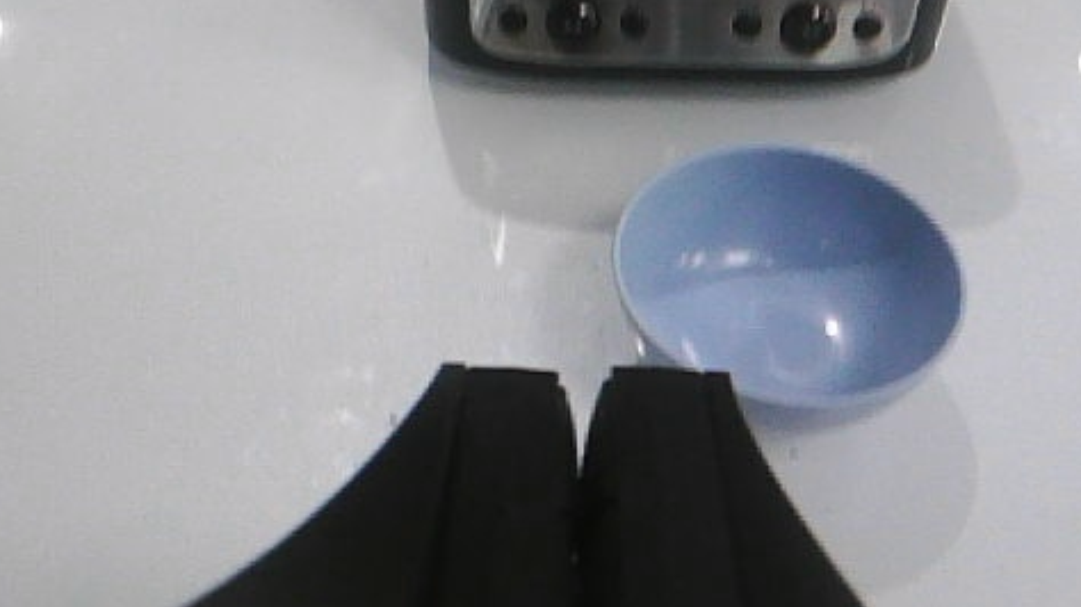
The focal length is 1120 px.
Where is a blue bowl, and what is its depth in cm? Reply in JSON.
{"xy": [774, 268], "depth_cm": 48.5}
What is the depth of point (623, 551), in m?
0.085
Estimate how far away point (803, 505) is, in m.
0.420
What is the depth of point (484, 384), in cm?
11.2
